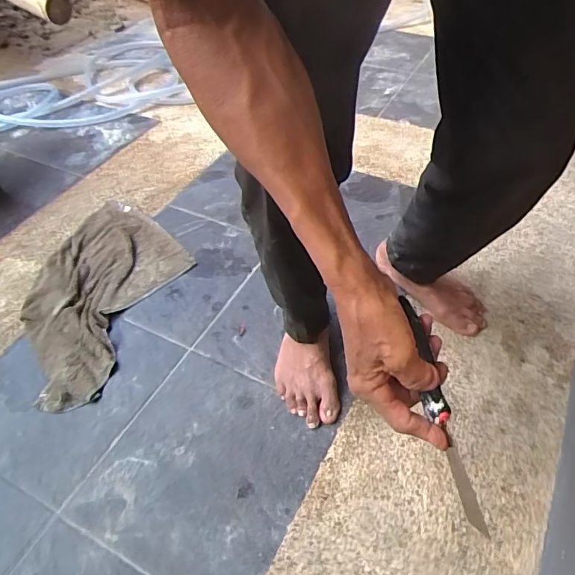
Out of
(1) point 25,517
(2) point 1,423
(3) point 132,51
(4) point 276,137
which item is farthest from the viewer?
(3) point 132,51

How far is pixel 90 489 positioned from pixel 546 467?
0.649m

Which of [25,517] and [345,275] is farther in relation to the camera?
[25,517]

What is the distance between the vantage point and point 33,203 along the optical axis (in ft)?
3.815

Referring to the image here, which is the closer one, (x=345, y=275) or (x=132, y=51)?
(x=345, y=275)

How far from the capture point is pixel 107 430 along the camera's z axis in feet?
2.389

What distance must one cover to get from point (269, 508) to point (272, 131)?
20.29 inches

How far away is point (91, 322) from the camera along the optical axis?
33.00 inches

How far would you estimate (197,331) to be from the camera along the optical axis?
0.842 m

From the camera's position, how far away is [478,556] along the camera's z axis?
56.7 cm

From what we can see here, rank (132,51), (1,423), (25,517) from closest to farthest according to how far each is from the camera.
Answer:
(25,517) < (1,423) < (132,51)

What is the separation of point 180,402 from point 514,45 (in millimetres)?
658

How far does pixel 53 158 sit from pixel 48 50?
669 mm

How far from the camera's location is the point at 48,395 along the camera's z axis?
770mm

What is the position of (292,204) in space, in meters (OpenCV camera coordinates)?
(0.005, -0.062, 0.347)

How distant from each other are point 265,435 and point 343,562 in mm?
204

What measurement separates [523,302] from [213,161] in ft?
2.635

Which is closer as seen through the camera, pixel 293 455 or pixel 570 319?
pixel 293 455

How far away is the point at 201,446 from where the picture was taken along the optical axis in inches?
27.61

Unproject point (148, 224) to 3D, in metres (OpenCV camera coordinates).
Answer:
(-0.299, -0.137, 1.031)

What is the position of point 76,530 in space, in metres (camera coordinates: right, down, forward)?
(-0.284, 0.332, 0.645)

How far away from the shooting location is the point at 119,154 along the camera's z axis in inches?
49.72

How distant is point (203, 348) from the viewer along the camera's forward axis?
0.816 m
